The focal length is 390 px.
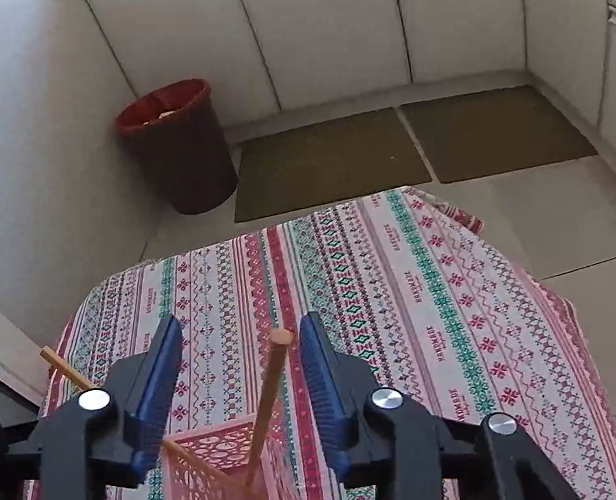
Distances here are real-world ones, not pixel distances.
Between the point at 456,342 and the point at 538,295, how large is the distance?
0.110 m

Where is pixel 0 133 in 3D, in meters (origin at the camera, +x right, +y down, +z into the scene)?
(-0.534, -0.205, 0.511)

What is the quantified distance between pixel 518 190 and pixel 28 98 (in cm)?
108.0

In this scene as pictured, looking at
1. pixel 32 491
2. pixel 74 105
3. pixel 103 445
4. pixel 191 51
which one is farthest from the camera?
pixel 191 51

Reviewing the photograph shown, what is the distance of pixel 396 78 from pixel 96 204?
88.7 cm

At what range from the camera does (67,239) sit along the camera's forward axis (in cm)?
68.0

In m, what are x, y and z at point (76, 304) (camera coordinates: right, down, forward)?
(-0.454, 0.114, 0.675)

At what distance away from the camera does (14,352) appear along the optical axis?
0.386 meters

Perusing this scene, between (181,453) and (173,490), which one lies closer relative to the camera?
(173,490)

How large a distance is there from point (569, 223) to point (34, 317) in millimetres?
1076

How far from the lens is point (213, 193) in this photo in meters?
1.018

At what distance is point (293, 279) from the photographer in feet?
1.473

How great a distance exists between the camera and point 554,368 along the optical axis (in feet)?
1.011

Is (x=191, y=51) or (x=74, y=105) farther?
(x=191, y=51)

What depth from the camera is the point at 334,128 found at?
1147 millimetres

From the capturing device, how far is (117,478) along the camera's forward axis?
0.062m

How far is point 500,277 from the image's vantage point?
1.293 feet

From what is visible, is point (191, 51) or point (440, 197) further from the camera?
point (191, 51)

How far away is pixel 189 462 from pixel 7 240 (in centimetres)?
52.7

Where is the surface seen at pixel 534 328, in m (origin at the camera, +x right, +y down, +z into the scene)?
(0.231, 0.079, 0.342)

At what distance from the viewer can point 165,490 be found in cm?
21.8

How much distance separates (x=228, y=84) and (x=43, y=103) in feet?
1.784

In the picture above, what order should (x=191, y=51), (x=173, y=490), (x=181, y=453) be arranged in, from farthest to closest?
(x=191, y=51) → (x=181, y=453) → (x=173, y=490)
